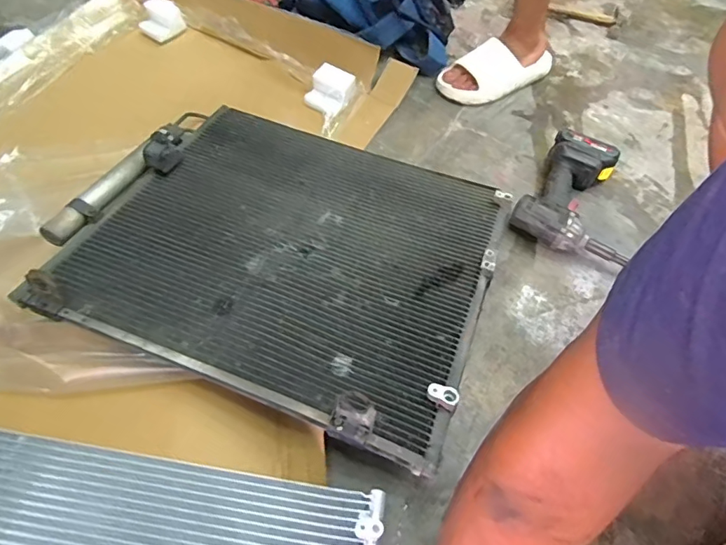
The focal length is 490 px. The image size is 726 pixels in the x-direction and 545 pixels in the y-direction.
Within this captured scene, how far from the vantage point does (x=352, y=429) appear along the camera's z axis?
1.934 feet

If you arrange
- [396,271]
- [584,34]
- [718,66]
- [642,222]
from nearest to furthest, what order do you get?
[718,66]
[396,271]
[642,222]
[584,34]

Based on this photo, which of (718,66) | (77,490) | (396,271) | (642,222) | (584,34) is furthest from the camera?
(584,34)

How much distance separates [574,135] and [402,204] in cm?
34.4

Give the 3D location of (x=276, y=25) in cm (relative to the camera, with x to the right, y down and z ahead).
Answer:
(-19.0, -54.2, 104.8)

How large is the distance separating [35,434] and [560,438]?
2.056 ft

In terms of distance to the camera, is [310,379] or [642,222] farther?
[642,222]

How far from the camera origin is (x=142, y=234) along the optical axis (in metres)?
0.779

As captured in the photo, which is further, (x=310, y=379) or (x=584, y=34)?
(x=584, y=34)

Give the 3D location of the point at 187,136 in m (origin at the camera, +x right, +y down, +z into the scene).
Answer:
(-0.341, -0.265, 0.941)

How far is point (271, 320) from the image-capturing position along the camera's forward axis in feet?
2.256

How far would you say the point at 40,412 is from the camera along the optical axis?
639 millimetres

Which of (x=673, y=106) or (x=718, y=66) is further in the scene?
(x=673, y=106)

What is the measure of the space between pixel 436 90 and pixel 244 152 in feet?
1.445

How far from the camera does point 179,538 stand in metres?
0.552

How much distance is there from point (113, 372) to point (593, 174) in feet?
2.725

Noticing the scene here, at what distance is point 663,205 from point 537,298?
1.068 ft

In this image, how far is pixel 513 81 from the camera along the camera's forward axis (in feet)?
3.364

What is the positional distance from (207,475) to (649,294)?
0.543m

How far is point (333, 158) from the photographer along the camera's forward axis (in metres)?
0.922

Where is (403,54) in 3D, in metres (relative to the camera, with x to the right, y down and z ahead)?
(0.093, -0.503, 1.099)

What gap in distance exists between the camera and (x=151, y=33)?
1.137 meters

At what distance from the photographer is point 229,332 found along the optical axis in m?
0.668
